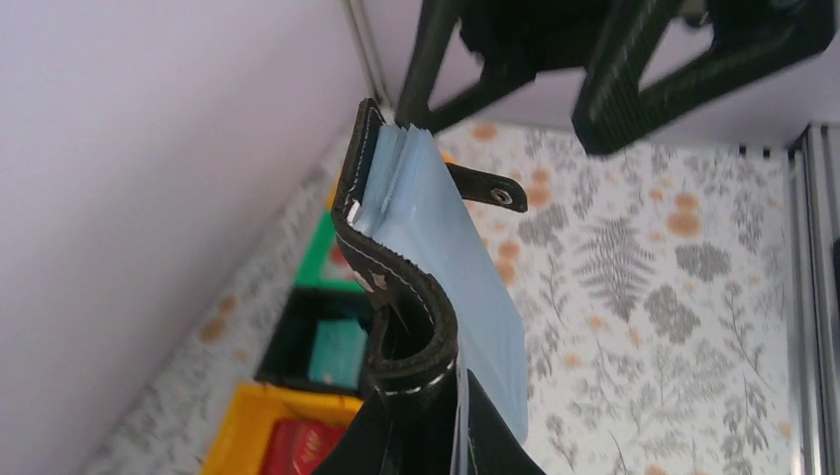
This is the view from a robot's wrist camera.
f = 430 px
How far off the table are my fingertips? 39.9 cm
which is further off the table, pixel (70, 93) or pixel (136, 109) pixel (70, 93)
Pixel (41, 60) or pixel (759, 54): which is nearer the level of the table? pixel (41, 60)
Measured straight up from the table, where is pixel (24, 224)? 25.4 cm
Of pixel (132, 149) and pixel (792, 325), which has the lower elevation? pixel (792, 325)
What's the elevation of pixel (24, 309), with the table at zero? 19.3 cm
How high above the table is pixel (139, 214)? 17.7 cm
